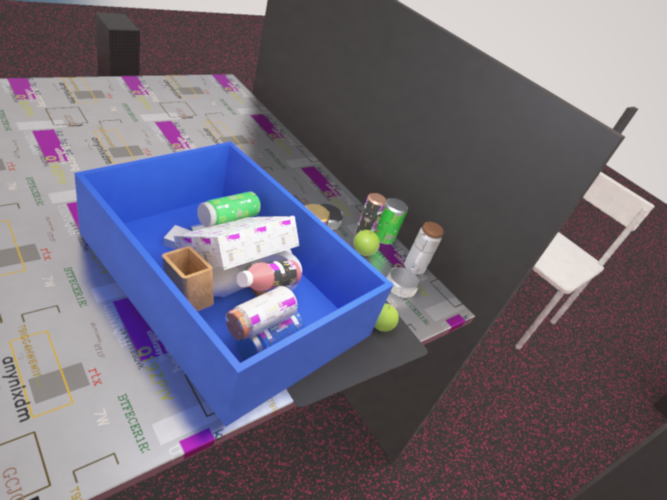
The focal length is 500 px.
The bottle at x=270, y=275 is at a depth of 3.2 feet.
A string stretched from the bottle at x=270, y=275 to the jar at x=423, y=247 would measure 1.6 feet.
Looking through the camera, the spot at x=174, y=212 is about 4.3 feet away.
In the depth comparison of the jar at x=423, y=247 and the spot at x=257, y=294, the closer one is the spot at x=257, y=294.
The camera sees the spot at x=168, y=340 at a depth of 3.2 feet.
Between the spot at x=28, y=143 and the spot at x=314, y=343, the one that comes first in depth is the spot at x=314, y=343.
